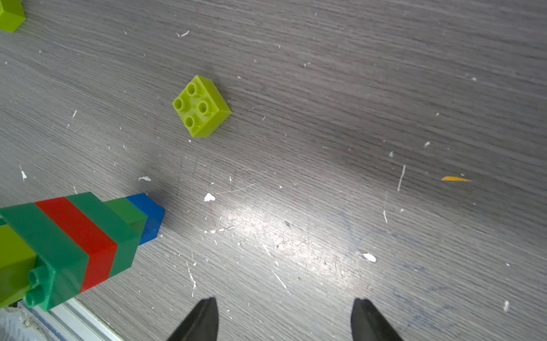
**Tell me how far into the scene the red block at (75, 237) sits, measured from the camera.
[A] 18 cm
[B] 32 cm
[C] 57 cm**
A

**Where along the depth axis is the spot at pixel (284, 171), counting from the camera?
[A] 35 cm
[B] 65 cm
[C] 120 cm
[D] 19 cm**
D

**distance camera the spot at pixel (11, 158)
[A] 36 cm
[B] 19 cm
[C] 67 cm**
A

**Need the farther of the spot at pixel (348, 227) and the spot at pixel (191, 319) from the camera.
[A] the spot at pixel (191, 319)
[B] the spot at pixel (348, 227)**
B

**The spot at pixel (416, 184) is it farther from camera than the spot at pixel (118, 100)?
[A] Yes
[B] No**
B

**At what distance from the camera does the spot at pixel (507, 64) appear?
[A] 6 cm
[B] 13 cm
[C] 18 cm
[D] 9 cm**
B

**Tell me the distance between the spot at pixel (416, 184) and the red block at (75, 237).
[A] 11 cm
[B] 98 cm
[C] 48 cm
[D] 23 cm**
D

